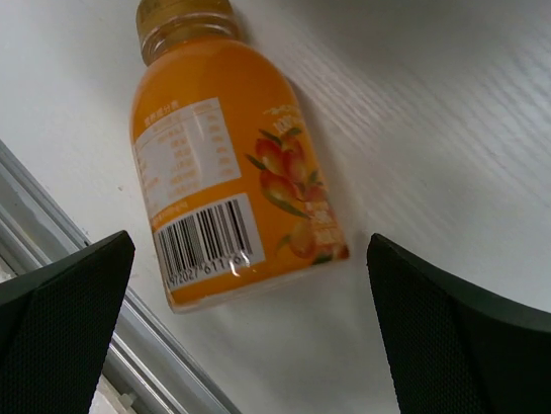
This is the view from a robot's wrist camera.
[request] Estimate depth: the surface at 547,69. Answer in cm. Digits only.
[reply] 14.2
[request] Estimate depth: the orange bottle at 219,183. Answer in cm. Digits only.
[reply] 11.3
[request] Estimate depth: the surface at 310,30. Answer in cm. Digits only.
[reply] 16.3
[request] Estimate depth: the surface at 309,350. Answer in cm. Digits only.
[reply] 18.3
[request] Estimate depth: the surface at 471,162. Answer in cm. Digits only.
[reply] 15.3
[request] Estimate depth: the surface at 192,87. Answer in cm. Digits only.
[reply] 12.4
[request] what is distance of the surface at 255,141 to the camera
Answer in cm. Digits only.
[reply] 12.1
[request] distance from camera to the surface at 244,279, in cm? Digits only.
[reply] 11.0
